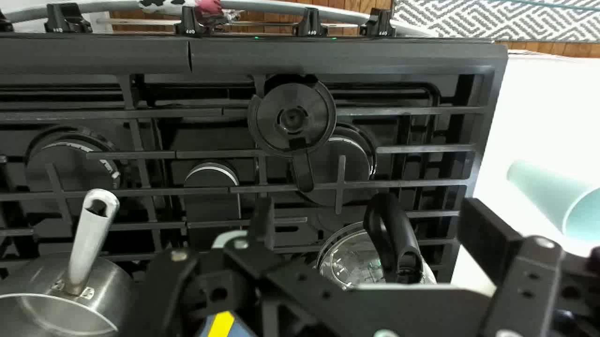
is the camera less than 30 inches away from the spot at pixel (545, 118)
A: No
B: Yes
B
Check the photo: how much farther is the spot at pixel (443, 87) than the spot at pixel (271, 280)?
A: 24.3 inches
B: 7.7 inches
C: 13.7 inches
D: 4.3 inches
C
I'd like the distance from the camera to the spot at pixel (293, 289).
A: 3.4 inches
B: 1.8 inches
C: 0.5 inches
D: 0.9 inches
A
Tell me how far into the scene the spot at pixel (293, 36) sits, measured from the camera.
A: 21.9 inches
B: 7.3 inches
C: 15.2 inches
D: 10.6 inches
C
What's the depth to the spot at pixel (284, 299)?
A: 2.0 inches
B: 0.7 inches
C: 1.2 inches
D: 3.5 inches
D
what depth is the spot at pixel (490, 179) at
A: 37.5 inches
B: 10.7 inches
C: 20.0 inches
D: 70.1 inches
C
